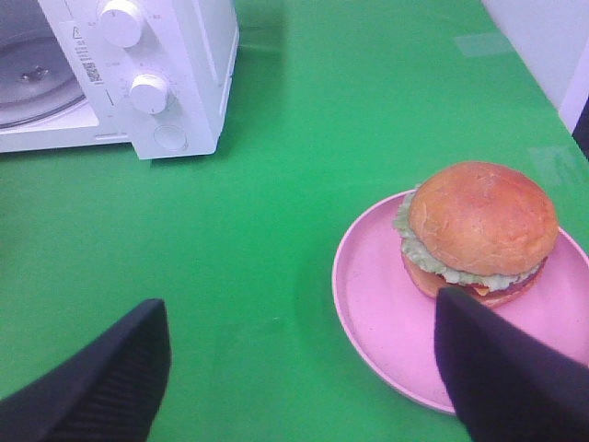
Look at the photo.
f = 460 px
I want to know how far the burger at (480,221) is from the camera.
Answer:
From the lens, the burger at (480,221) is about 33.2 centimetres away.
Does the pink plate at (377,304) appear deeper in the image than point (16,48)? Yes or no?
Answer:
no
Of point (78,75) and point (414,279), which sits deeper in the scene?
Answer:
Of the two, point (78,75) and point (414,279), the farther is point (78,75).
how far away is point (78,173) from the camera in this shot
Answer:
The distance between the lens and point (78,173) is 55.0 centimetres.
